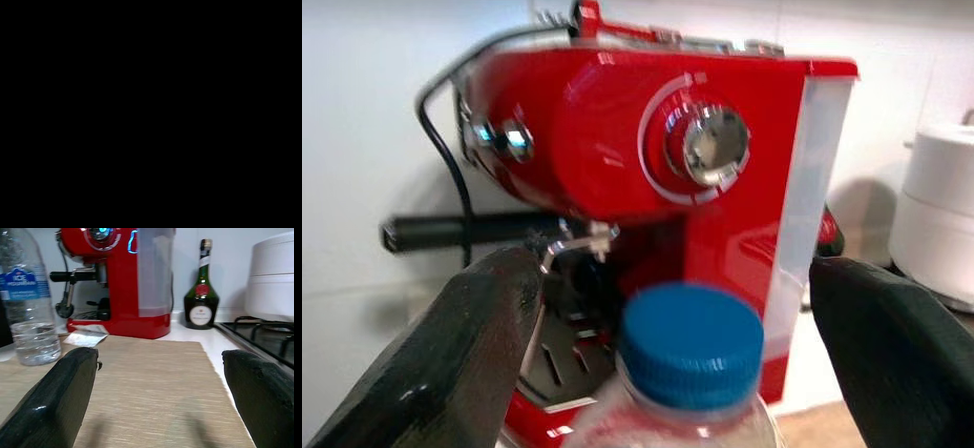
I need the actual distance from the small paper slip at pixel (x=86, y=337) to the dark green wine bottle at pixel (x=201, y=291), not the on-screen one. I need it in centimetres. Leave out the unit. 30.9
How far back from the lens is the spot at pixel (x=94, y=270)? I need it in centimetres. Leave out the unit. 45.0
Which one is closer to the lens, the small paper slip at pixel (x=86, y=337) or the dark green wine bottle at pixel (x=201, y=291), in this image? small paper slip
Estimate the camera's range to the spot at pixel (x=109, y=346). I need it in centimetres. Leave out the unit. 36.0
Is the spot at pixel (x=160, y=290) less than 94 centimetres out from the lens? yes
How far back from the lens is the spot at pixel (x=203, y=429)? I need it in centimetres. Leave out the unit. 15.0
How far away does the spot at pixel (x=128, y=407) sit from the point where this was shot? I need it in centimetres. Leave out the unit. 17.9
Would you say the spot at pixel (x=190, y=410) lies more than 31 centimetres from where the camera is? no
